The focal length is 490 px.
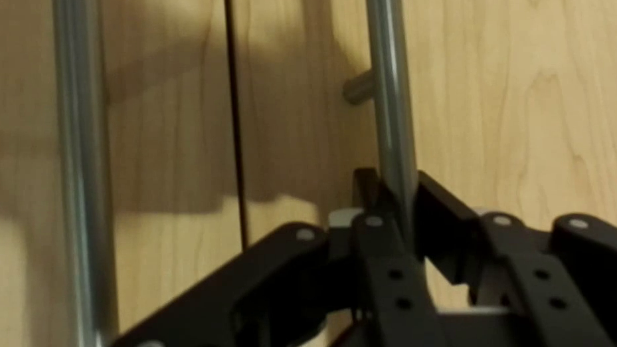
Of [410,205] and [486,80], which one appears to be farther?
[486,80]

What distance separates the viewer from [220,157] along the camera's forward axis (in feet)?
0.551

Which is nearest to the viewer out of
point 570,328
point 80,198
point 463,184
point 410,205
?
point 570,328

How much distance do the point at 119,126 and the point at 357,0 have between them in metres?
0.100

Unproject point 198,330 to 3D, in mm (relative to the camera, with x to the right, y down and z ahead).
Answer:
(-20, 28, 89)

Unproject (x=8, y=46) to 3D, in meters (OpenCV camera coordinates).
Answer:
(-0.092, -0.039, 0.148)

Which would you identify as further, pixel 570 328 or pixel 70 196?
pixel 70 196

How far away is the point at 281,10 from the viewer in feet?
0.581

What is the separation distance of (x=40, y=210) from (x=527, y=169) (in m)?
0.184

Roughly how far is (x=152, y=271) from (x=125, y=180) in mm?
31

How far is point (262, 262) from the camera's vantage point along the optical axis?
0.358 feet

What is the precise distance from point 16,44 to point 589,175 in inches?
9.00

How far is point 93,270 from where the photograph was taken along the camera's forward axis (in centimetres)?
12.7

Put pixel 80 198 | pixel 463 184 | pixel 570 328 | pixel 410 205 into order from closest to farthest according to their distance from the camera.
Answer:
pixel 570 328 < pixel 80 198 < pixel 410 205 < pixel 463 184

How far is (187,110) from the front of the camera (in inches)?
6.50

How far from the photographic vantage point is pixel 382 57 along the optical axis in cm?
15.3

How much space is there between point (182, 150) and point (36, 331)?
0.069 metres

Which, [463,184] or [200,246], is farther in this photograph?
[463,184]

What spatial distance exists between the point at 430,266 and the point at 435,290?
0.045m

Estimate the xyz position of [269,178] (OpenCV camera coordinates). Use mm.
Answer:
(-14, 2, 173)

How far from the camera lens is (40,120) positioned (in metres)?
0.150

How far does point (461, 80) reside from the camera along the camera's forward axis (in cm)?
19.9

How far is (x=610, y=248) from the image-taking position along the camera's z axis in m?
0.113
